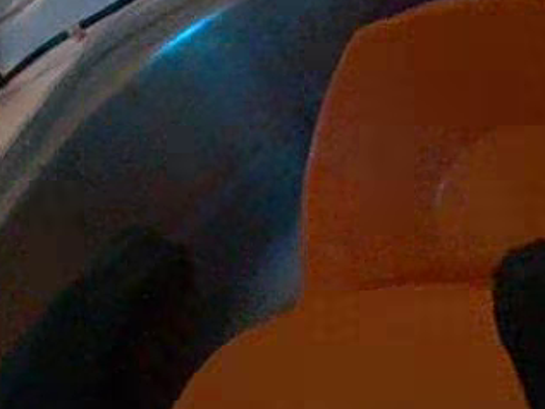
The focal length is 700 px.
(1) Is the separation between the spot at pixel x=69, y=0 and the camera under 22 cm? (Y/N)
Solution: N
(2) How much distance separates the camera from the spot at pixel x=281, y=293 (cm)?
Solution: That's 40.7 cm.
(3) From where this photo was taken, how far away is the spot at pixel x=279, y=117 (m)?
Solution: 0.383 m.
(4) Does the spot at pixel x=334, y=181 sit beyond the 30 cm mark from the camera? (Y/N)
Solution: Y
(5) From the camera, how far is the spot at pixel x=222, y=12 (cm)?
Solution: The spot at pixel x=222, y=12 sits about 36.0 cm away.
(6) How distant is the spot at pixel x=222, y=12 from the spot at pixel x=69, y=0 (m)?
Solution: It comes to 0.177 m.
